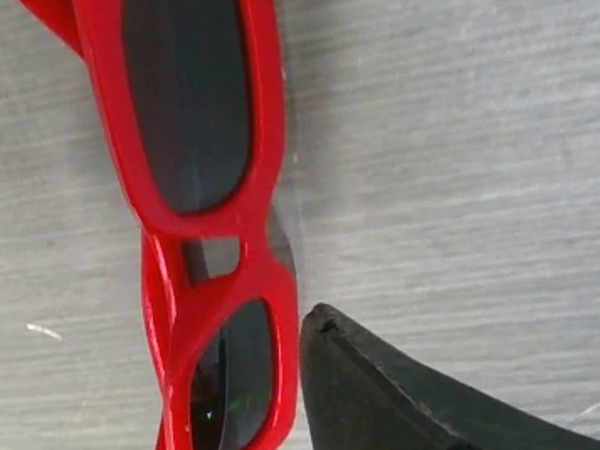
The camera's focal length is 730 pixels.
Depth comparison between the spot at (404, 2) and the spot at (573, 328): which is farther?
spot at (573, 328)

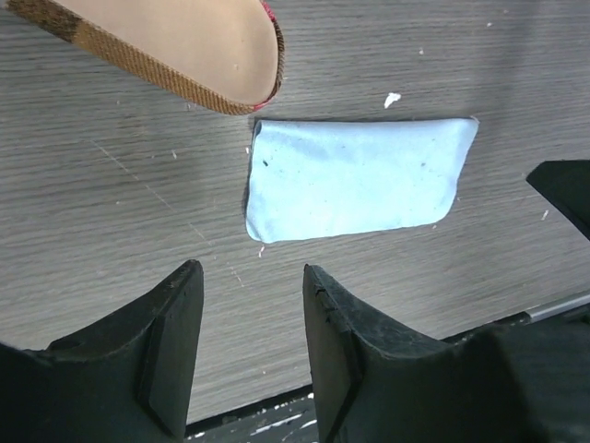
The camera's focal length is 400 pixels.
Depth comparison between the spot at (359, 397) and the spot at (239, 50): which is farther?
spot at (239, 50)

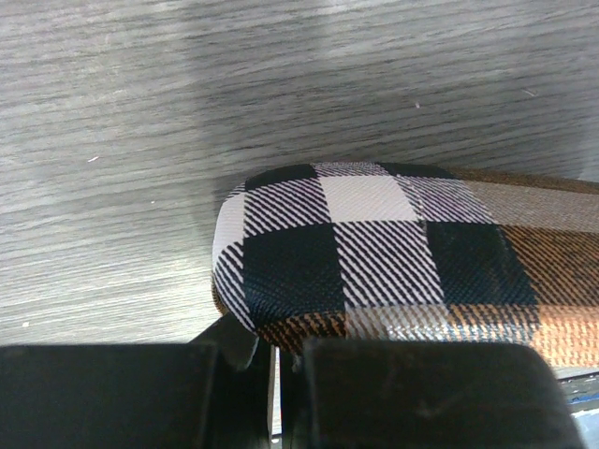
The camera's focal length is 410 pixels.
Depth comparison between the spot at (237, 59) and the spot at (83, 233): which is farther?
spot at (83, 233)

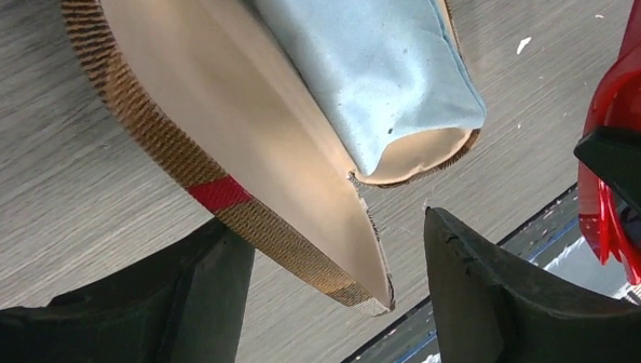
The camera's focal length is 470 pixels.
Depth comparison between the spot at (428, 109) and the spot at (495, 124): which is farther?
spot at (495, 124)

